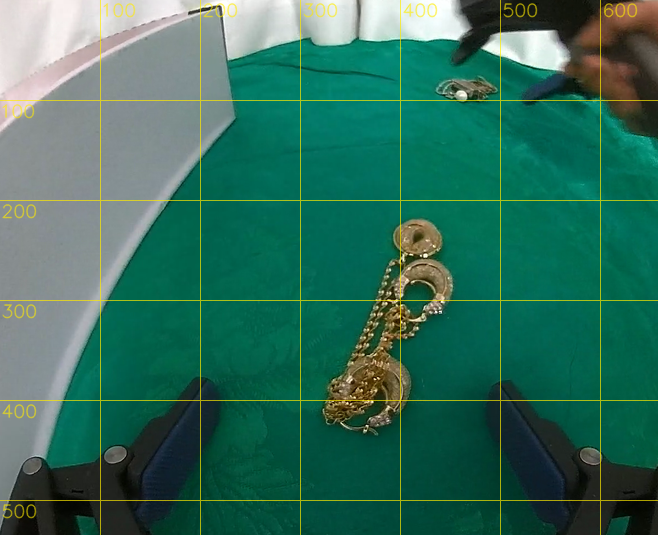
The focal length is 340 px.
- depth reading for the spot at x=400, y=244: 15 cm
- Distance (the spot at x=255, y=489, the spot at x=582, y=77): 33 cm
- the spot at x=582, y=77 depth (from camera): 18 cm
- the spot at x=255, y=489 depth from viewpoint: 9 cm
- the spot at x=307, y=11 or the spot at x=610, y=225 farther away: the spot at x=307, y=11
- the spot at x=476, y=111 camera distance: 25 cm
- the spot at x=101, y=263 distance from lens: 14 cm
